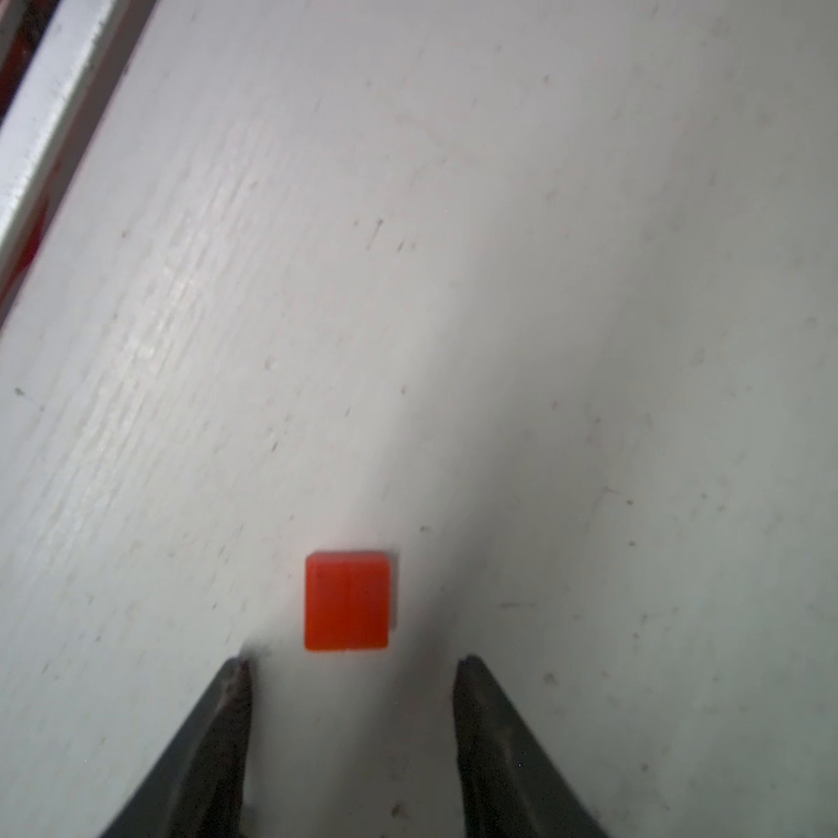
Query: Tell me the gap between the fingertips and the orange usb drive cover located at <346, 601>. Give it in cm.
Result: Approximately 1.5 centimetres
